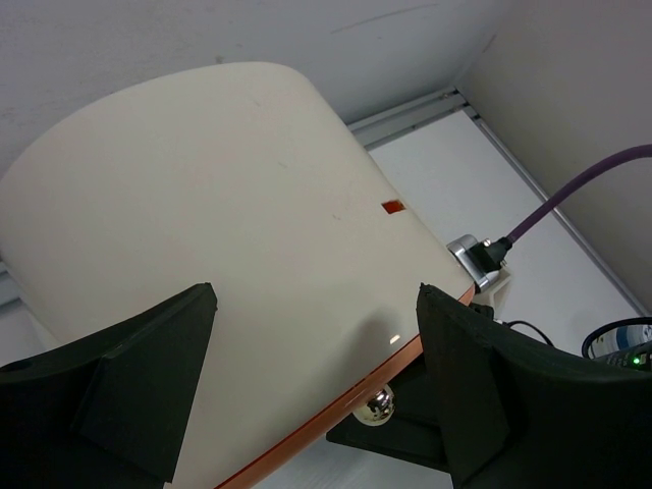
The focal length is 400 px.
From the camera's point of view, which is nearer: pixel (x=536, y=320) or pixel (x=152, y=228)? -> Should be pixel (x=152, y=228).
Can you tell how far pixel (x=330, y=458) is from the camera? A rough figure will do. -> Roughly 37 centimeters from the viewpoint.
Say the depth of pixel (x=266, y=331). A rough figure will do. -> Its depth is about 15 centimeters.
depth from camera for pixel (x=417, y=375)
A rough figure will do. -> 25 centimeters from the camera.
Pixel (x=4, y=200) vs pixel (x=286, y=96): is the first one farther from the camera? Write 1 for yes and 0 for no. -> 0
